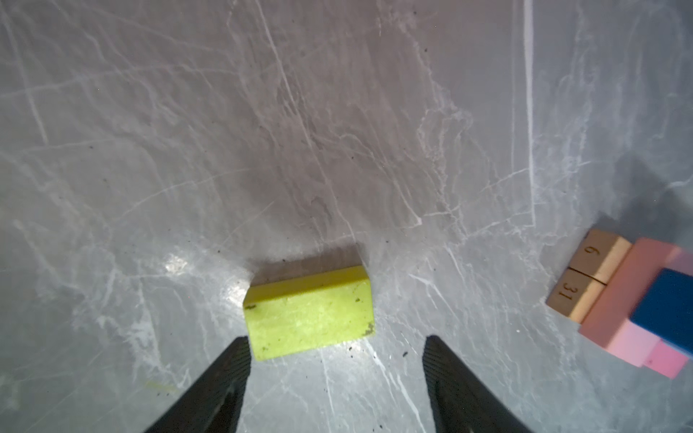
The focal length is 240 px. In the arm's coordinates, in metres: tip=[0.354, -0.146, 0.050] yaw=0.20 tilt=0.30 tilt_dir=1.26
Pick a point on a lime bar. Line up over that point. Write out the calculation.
Lime bar: pixel (314, 311)
Going straight down, the gripper lands at: (328, 314)
Error right in the image: about -0.007 m
Error up in the image: about 0.001 m
Image right, in the arm's axes = (cos(yaw), sin(yaw)) = (cos(0.20), sin(0.20)) = (0.980, 0.199)
Image up, in the arm's axes = (-sin(yaw), cos(yaw)) = (-0.199, 0.980)
Move = error right * image right + error up * image up = -0.007 * (0.980, 0.199) + 0.001 * (-0.199, 0.980) = (-0.007, 0.000) m
Goal = tip + move = (0.354, -0.146) + (-0.007, 0.000) = (0.347, -0.146) m
Distance to move = sqrt((-0.007)^2 + 0.000^2) = 0.007 m
Lined up before the move (within 0.02 m)? 0.007 < 0.02, so yes
